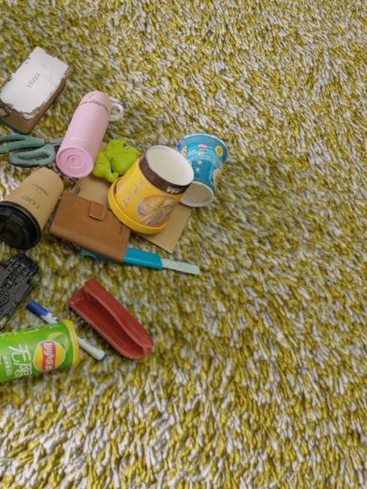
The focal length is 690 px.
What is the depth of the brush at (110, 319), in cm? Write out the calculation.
Opposite edges: (79, 290), (146, 355)
Real size across the view ≈ 14.5 cm
Size in pixels = sqrt((146 - 79)^2 + (355 - 290)^2) = 93 px
Depth = focal length * real size / size in pixels = 690 * 14.5 / 93 = 107.6 cm
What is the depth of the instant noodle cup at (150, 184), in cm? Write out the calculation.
Opposite edges: (185, 158), (121, 222)
Real size across the view ≈ 15.4 cm
Size in pixels = sqrt((185 - 121)^2 + (222 - 158)^2) = 91 px
Depth = focal length * real size / size in pixels = 690 * 15.4 / 91 = 116.8 cm
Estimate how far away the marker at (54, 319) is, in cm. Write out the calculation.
Opposite edges: (27, 302), (104, 359)
Real size across the view ≈ 14.7 cm
Size in pixels = sqrt((104 - 27)^2 + (359 - 302)^2) = 96 px
Depth = focal length * real size / size in pixels = 690 * 14.7 / 96 = 105.7 cm
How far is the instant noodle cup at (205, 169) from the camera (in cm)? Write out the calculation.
Opposite edges: (201, 133), (201, 207)
Real size across the view ≈ 13.4 cm
Size in pixels = 207 - 133 = 74 px
Depth = focal length * real size / size in pixels = 690 * 13.4 / 74 = 124.9 cm
